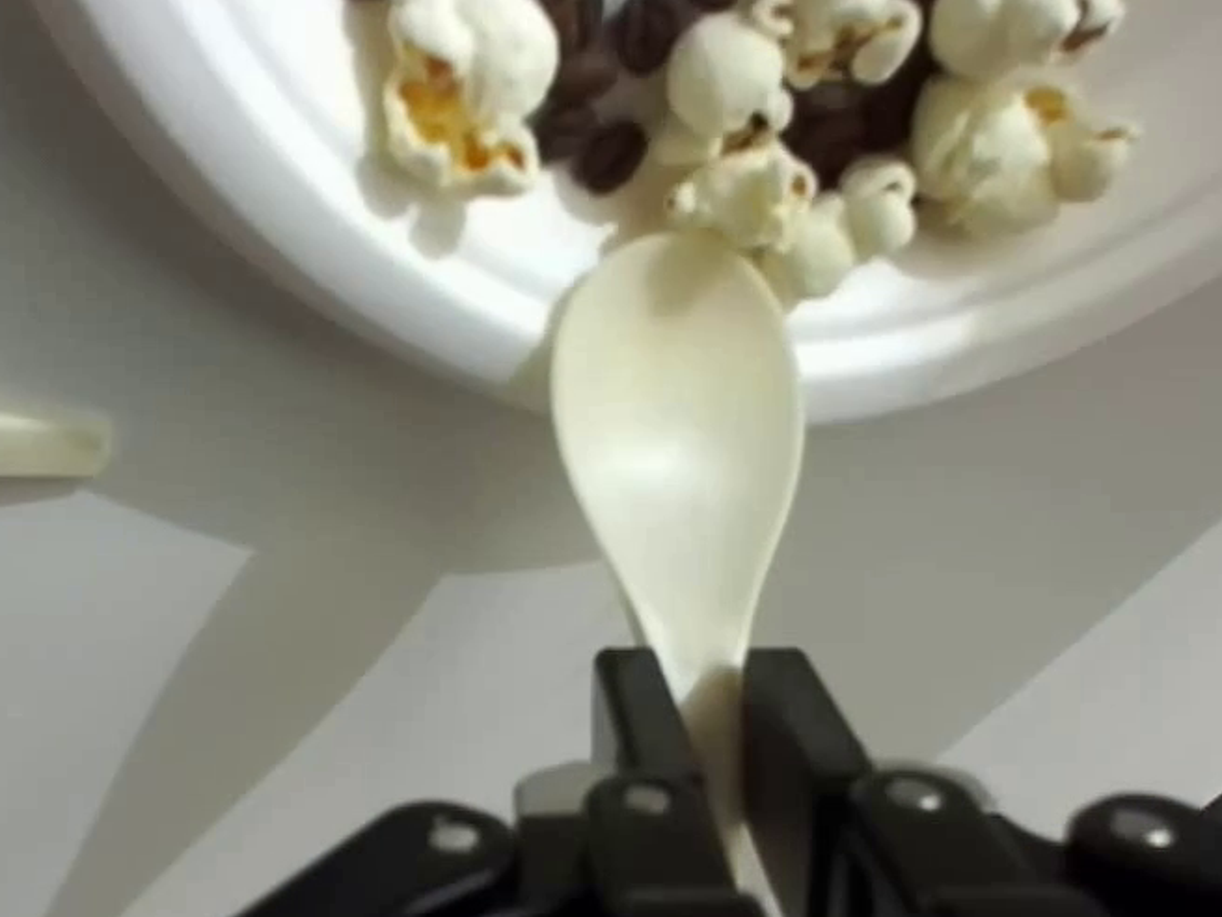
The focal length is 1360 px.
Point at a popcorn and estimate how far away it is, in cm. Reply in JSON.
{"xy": [466, 88], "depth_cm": 16.3}
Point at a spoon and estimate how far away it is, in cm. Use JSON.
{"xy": [673, 349], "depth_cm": 18.4}
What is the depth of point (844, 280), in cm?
20.0
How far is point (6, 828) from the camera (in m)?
0.240
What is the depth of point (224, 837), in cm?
26.0
